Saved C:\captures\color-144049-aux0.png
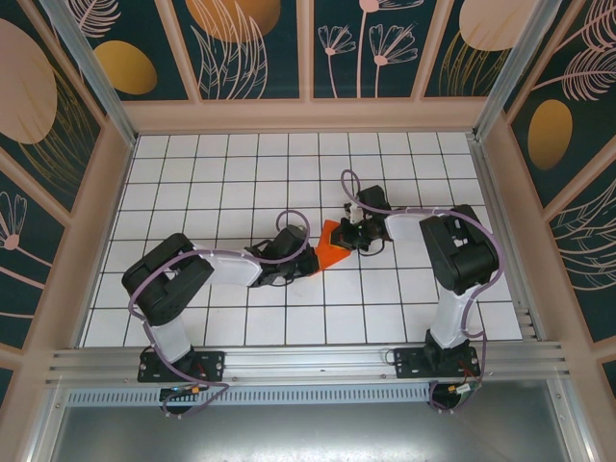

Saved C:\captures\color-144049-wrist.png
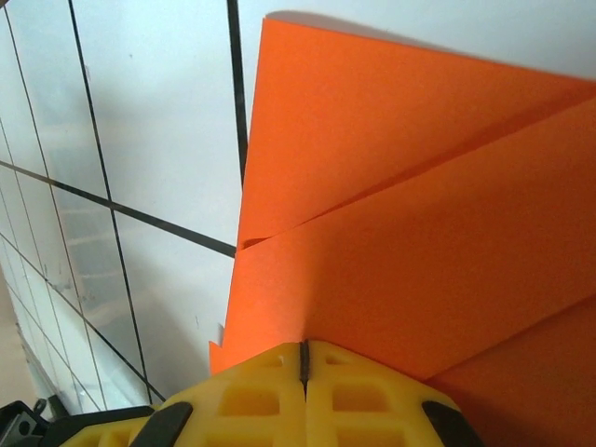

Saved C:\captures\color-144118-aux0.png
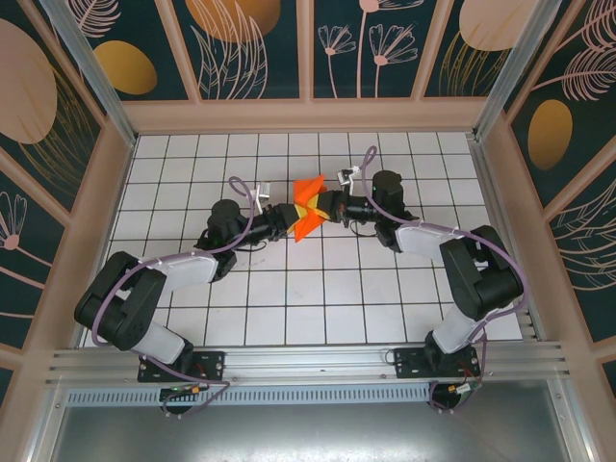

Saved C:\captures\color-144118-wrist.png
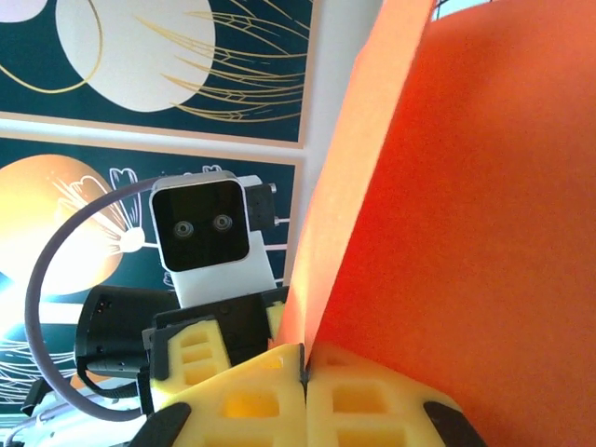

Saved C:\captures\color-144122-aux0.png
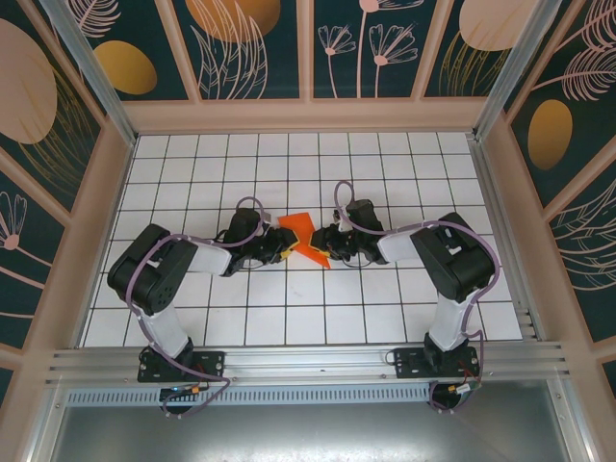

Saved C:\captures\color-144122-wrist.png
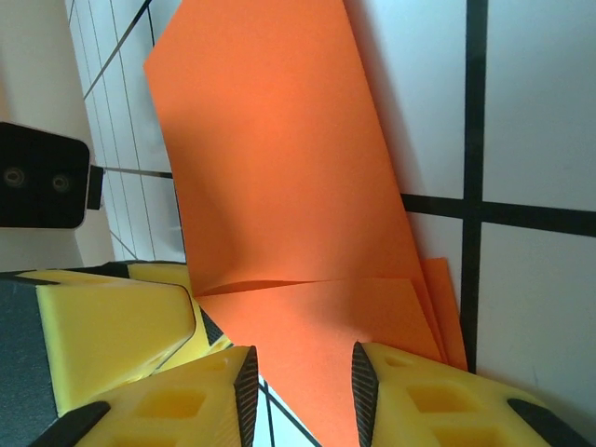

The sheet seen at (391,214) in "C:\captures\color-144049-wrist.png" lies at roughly 7 cm from the camera.
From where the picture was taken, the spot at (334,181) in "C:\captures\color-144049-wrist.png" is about 7 cm away.
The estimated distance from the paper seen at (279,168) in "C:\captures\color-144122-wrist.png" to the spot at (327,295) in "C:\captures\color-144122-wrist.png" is 4 cm.
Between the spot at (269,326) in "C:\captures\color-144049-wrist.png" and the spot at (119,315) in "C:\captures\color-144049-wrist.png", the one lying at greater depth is the spot at (119,315) in "C:\captures\color-144049-wrist.png".
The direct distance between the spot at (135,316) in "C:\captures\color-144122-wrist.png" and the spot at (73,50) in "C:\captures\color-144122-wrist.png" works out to 61 cm.
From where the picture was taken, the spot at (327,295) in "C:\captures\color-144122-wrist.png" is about 10 cm away.
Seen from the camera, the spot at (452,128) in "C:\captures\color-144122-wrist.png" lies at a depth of 7 cm.
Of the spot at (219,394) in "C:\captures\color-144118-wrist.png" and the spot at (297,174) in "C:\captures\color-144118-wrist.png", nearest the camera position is the spot at (219,394) in "C:\captures\color-144118-wrist.png".
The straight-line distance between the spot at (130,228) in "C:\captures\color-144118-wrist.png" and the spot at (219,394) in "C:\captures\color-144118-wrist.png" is 66 cm.
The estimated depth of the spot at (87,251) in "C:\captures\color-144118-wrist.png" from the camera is 66 cm.
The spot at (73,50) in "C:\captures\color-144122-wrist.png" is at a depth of 55 cm.
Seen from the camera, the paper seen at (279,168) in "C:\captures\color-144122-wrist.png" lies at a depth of 11 cm.
